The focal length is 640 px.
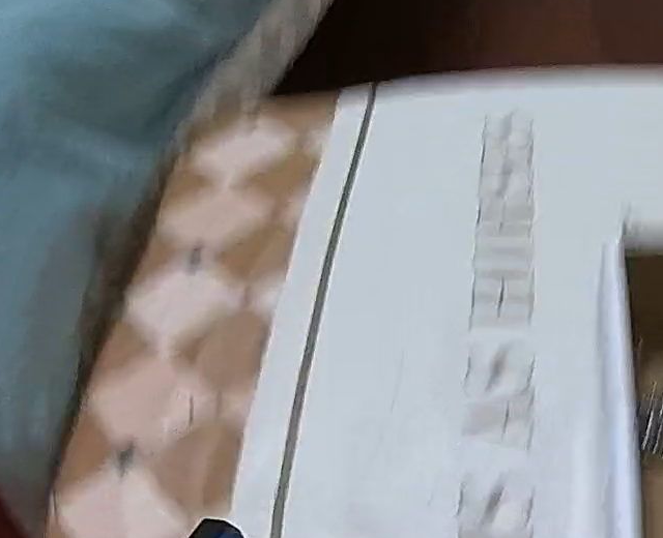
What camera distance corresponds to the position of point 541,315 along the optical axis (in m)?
0.271

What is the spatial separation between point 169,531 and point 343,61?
119.5 centimetres

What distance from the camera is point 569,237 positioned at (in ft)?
0.966

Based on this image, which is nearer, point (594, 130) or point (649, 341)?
point (649, 341)

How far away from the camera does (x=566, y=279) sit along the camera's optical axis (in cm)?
27.9

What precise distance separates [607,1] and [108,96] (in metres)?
1.263

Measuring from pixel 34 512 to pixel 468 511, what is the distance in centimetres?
23.4

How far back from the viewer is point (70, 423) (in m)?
0.312

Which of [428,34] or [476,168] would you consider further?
[428,34]

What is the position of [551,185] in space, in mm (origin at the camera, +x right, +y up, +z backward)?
(114, 46, -320)

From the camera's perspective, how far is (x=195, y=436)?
11.16 inches

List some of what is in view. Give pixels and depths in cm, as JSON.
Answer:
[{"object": "tablecloth lettering", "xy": [498, 465], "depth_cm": 23.3}]

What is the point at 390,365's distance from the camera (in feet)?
0.909

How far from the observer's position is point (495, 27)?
1.274 m

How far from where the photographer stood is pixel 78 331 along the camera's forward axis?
33.0cm

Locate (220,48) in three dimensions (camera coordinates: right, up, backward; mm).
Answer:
(-94, 173, -479)

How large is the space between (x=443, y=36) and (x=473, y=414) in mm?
1195

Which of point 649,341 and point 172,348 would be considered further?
point 172,348
